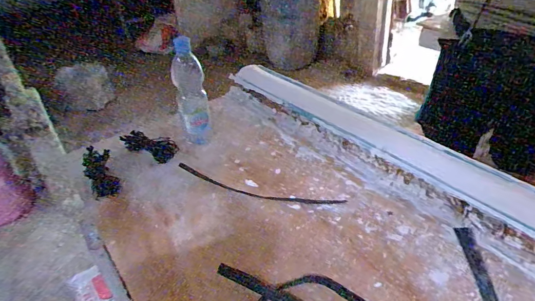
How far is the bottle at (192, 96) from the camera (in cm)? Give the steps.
Edge pixels: (178, 36), (203, 143)
Physical span ≈ 24.2 cm
Apparent span = √((203 − 178)² + (143 − 36)²) = 110 px
Focal length ≈ 360 px
Distance = focal length × physical span ÷ apparent span = 360 × 24.2 ÷ 110 = 79.2 cm
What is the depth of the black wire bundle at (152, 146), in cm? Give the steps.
Edge pixels: (121, 135), (173, 157)
Physical span ≈ 13.1 cm
Apparent span = √((173 − 121)² + (157 − 135)²) = 56 px
Distance = focal length × physical span ÷ apparent span = 360 × 13.1 ÷ 56 = 84.2 cm
